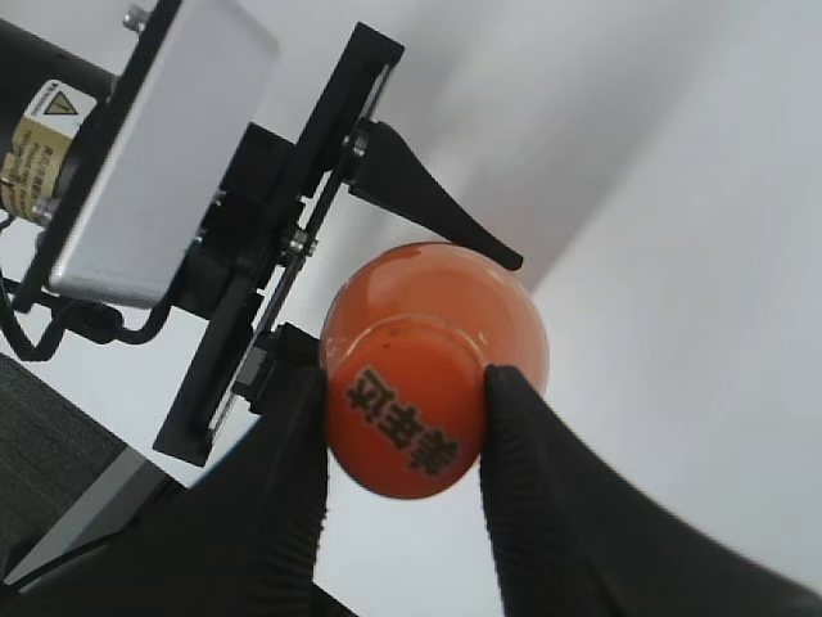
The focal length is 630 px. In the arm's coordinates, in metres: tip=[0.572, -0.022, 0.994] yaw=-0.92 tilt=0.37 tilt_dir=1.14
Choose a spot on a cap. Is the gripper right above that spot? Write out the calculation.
Cap: at (403, 423)
Going straight down, the gripper lands at: (407, 417)
Gap right in the picture ≈ 0.000 m
Gap up in the picture ≈ 0.002 m
Picture right, in the arm's axes = (cos(yaw), sin(yaw)) = (cos(-0.92), sin(-0.92)) = (0.606, -0.796)
Picture up, in the arm's axes = (-sin(yaw), cos(yaw)) = (0.796, 0.606)
Move = gap right × picture right + gap up × picture up = 0.000 × (0.606, -0.796) + 0.002 × (0.796, 0.606) = (0.002, 0.001) m
New position = tip + move = (0.572, -0.022) + (0.002, 0.001) = (0.574, -0.021) m
Length of the move = √(0.002² + 0.001²) = 0.002 m
Lined up (within 0.02 m)? 0.002 < 0.02, so yes
